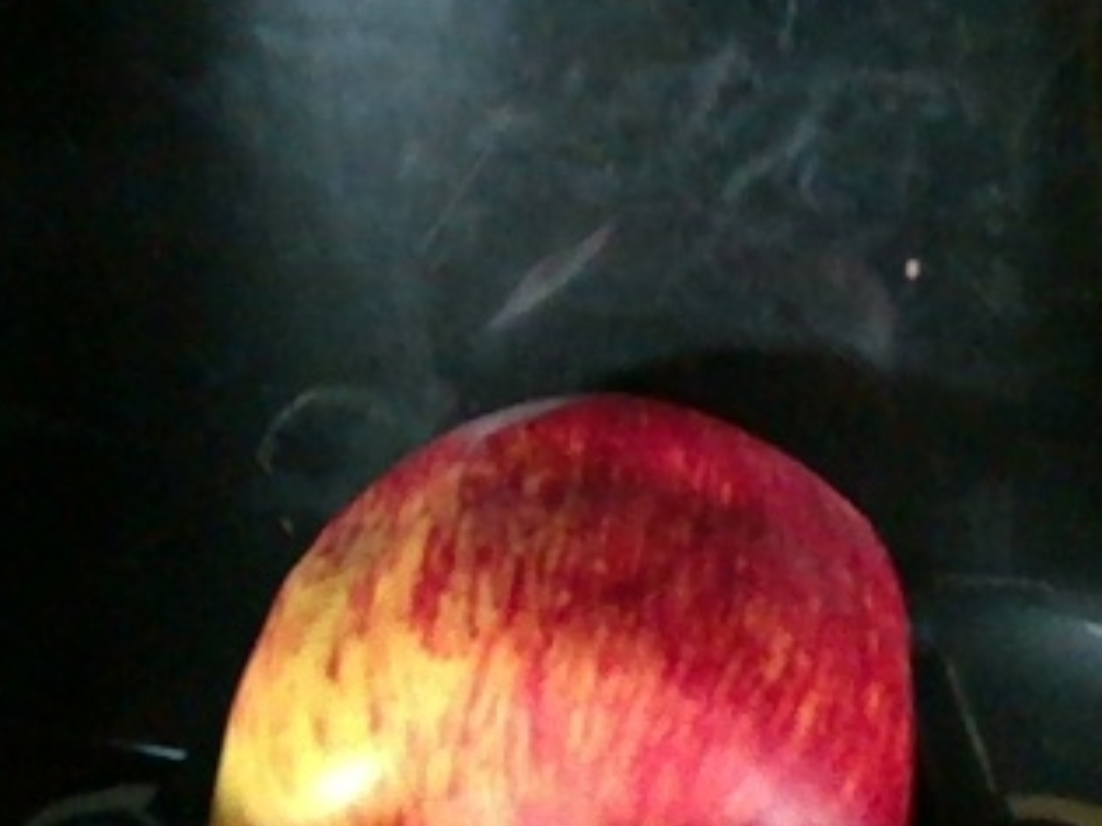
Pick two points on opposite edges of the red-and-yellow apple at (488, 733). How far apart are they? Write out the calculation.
True size ≈ 6.2 cm
Edge pixels: (225, 733), (914, 733)
Size in the image = 914 − 225 = 689 px
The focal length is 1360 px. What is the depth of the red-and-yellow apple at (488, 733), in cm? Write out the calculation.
Depth = focal length × true size ÷ size in the image = 1360 × 6.2 ÷ 689 = 12.2 cm
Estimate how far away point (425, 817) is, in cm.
10.8
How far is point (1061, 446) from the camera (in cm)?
16.3
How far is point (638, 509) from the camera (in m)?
0.125
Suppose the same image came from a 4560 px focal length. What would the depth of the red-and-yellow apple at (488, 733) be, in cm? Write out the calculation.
Depth = focal length × true size ÷ size in the image = 4560 × 6.2 ÷ 689 = 41.0 cm
